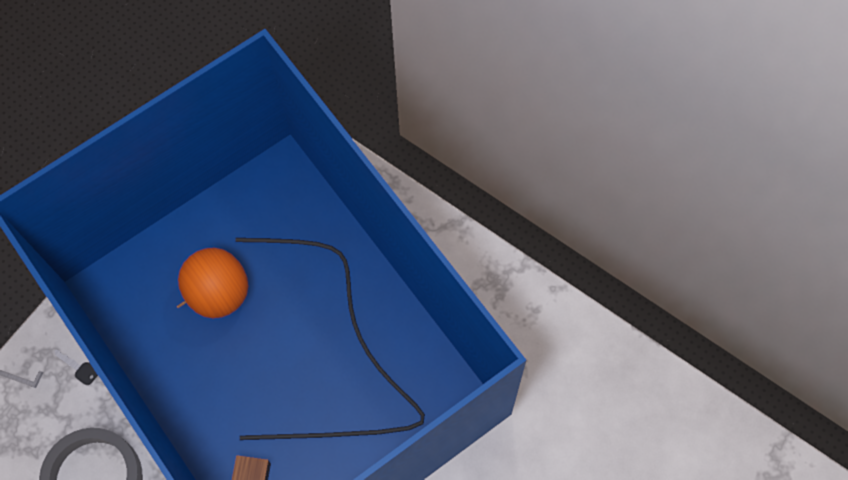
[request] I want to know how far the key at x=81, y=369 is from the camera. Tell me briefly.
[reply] Roughly 1.24 metres.
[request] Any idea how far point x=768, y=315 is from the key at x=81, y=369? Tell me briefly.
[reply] Around 0.97 metres, point to point.
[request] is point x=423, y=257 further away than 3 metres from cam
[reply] no
